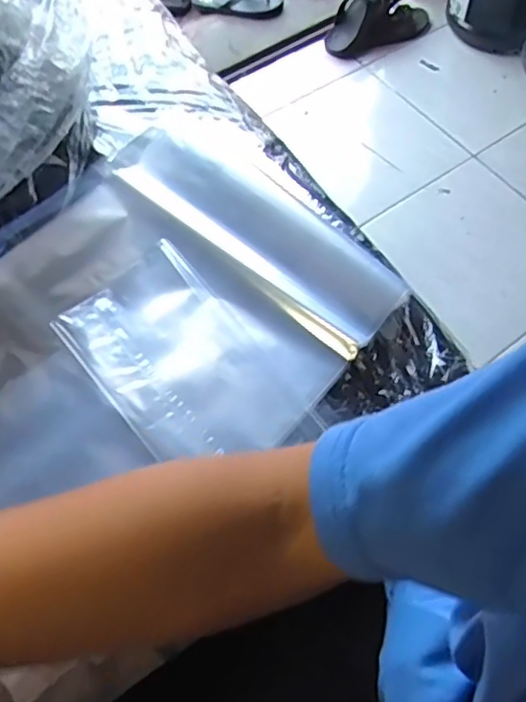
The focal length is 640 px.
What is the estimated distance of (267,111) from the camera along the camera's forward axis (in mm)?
1677

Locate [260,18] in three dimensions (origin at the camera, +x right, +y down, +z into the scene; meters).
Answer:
(-0.010, -0.966, 1.786)

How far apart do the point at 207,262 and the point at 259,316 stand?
77mm

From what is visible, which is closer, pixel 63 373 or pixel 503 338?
pixel 63 373

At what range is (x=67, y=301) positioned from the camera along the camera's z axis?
58.1 cm

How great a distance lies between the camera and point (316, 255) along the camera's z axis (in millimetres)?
580

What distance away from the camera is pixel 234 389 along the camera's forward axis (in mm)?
534

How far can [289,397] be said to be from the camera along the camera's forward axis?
52.3cm

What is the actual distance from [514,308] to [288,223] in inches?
32.01

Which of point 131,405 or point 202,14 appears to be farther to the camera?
point 202,14

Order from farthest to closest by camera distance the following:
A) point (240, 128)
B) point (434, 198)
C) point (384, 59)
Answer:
point (384, 59) → point (434, 198) → point (240, 128)

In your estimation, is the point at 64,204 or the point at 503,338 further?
the point at 503,338

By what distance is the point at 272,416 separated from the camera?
52.0cm

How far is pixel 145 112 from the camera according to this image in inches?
28.42

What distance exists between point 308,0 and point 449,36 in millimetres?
439

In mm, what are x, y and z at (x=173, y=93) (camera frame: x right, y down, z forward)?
(-106, -306, 744)

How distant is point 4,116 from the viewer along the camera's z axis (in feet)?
1.723

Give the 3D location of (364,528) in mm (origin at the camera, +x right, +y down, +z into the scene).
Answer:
(38, 66, 243)

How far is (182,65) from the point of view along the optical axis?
2.568 ft

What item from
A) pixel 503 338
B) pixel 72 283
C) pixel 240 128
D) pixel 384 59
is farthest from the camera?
pixel 384 59

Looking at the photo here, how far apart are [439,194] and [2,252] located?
42.19 inches

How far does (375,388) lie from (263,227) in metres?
0.184

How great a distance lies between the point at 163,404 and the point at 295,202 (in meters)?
0.231
